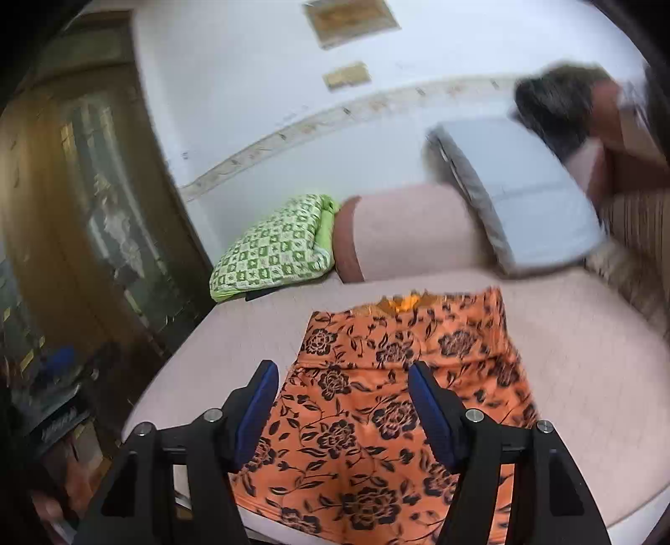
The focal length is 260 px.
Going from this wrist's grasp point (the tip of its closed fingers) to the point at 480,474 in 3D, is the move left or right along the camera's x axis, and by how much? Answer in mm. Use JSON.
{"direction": "right", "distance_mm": 37}

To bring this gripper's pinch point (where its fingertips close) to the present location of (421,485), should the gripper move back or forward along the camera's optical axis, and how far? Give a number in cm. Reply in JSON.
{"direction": "forward", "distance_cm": 11.7}

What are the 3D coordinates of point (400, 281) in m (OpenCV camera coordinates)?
(0.180, -0.036, 0.731)

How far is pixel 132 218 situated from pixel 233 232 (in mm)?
570

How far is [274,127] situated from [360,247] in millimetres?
686

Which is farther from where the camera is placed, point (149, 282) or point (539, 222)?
point (149, 282)

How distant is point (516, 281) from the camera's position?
0.53m

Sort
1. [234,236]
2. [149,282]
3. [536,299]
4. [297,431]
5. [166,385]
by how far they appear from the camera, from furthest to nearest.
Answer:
[234,236] > [149,282] > [166,385] > [536,299] > [297,431]

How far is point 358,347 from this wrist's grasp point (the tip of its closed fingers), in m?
0.39

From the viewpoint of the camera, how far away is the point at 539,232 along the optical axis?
453mm

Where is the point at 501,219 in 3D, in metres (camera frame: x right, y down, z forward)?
(0.376, -0.174, 0.494)

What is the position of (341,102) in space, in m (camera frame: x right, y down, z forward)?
(0.011, -0.737, 0.792)

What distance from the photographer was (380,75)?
68.9cm

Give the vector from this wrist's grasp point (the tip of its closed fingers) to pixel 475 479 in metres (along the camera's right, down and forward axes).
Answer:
(0.035, 0.012, -0.082)

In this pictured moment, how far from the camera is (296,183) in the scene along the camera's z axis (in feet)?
3.41

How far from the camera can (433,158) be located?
811 millimetres

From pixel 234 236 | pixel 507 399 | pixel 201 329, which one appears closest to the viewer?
pixel 507 399

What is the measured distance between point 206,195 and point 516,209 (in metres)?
1.40

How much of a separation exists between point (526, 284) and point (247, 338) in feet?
2.47

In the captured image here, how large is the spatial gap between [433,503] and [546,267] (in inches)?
21.11

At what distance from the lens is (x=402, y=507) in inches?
8.94

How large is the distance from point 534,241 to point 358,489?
0.59m

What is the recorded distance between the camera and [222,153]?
1047 millimetres

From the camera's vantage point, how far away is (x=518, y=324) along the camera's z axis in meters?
0.42

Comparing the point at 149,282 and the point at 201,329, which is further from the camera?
the point at 149,282

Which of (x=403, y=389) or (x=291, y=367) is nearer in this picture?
(x=403, y=389)

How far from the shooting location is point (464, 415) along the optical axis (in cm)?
7.4
